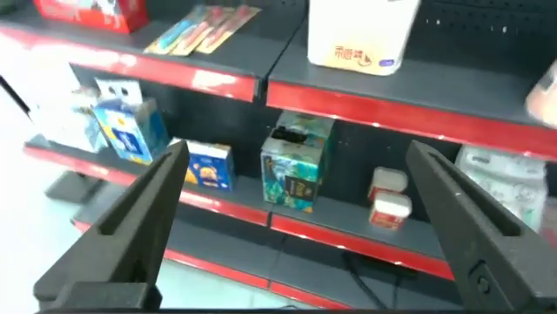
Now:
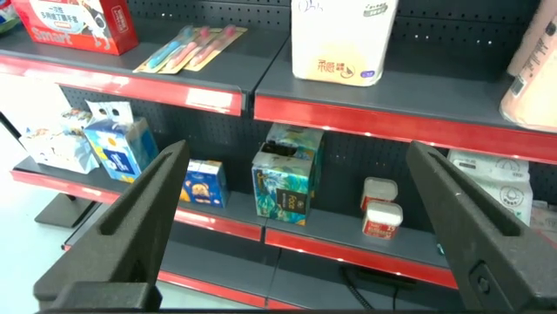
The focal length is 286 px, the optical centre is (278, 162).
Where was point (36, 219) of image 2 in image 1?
[46, 193]
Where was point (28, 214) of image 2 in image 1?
[39, 187]
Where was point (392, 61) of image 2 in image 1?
[414, 49]
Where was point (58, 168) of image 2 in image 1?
[68, 146]
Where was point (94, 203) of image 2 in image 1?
[101, 181]
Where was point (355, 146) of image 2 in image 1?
[367, 134]
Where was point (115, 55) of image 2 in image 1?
[125, 33]
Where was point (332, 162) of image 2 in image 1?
[342, 150]
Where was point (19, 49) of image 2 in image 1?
[27, 22]
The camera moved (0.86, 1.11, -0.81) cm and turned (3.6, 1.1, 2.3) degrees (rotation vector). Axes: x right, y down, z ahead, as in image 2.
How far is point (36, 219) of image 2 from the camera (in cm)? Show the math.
Same point in image 1: (46, 193)
Lens distortion: small
With the camera's turn undone = (46, 193) rotated by (-3.6, -1.1, -2.3) degrees = (36, 222)
Shift in y = 222 − 219 = 3 px, too small to triangulate
Depth by eye ≈ 124.5 cm
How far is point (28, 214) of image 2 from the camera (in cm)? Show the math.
Same point in image 1: (39, 187)
Lens distortion: small
With the camera's turn undone = (39, 187) rotated by (-3.6, -1.1, -2.3) degrees = (29, 216)
Shift in y = 216 − 214 = 2 px, too small to triangulate
Depth by eye ≈ 128.6 cm
